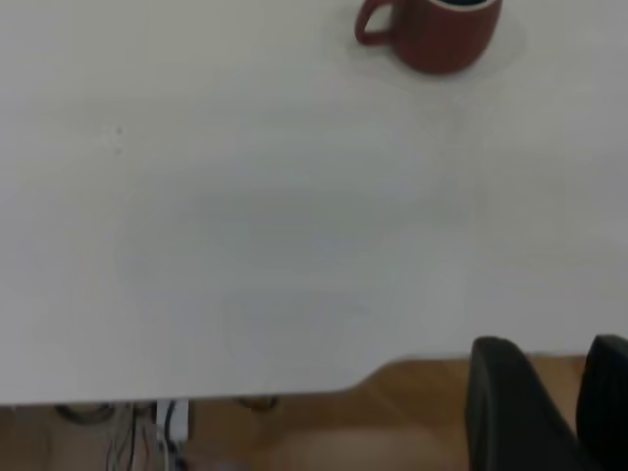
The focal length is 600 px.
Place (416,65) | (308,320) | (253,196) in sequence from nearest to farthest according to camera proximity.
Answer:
(308,320), (253,196), (416,65)

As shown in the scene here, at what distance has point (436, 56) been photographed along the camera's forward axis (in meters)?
0.55

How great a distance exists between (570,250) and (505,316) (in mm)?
84

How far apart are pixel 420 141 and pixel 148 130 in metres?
0.25

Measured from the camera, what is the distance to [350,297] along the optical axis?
0.50 m

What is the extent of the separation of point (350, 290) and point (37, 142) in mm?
310

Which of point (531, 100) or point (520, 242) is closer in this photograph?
point (520, 242)

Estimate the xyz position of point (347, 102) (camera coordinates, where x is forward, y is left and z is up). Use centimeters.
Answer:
(56.4, -2.5, 13.2)

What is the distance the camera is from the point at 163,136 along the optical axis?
21.54 inches

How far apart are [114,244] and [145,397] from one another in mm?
132

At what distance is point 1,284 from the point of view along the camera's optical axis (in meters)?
0.50

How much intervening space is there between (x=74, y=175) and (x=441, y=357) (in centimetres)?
35.1

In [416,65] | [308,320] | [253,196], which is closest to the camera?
[308,320]

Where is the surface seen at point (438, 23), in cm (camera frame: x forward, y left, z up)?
(51.0, -9.9, 18.5)

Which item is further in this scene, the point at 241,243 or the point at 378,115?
the point at 378,115

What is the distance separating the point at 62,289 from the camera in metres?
0.50

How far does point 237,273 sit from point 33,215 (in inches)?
7.20

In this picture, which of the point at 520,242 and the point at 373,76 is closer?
the point at 520,242

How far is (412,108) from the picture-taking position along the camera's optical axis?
562 mm

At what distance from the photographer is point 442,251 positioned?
513mm

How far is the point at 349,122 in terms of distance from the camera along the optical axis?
556 millimetres

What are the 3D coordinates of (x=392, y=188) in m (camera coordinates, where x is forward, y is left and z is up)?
(0.533, -0.063, 0.048)

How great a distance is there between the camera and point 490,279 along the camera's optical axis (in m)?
0.51
